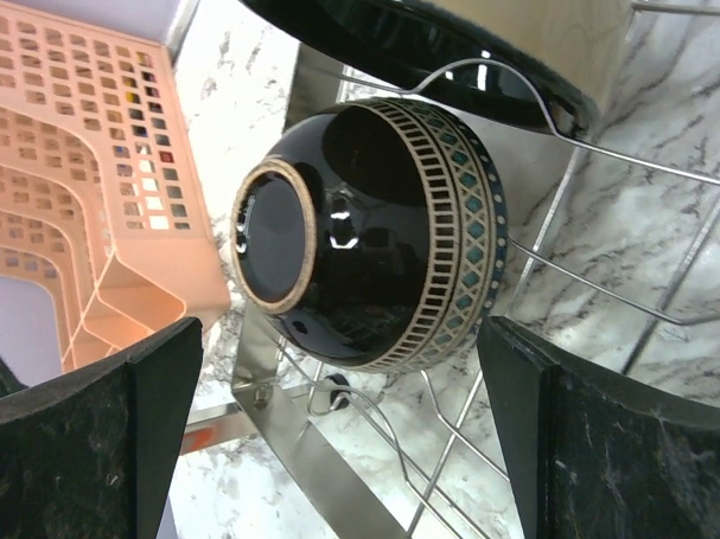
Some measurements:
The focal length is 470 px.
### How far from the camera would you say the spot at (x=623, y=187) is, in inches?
Maybe 7 in.

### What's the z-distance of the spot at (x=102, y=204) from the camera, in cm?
That's 48 cm.

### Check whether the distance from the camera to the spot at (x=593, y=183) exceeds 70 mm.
Yes

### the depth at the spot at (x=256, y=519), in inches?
The spot at (x=256, y=519) sits about 16 in away.

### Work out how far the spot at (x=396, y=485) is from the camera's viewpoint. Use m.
Depth: 0.28 m.

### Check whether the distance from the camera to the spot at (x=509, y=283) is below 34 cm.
Yes

